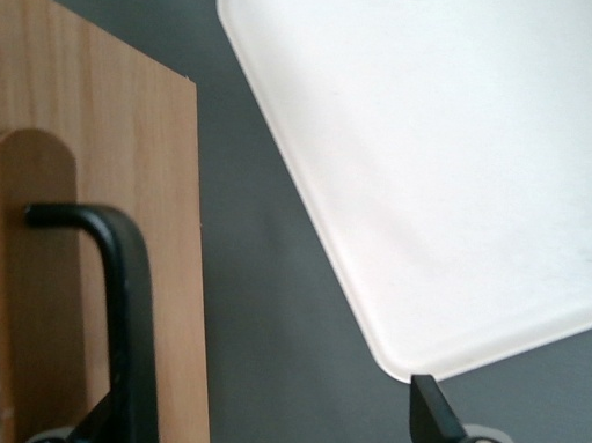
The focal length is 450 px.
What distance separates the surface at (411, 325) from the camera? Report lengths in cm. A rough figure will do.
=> Approximately 37 centimeters.
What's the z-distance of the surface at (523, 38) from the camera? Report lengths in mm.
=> Approximately 333 millimeters.
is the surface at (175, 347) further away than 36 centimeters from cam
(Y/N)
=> N.
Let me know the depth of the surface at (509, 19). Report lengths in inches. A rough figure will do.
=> Approximately 13 inches.
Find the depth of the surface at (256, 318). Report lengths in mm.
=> Approximately 401 millimeters.
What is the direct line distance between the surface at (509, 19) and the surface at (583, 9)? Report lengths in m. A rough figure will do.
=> Approximately 0.05 meters.
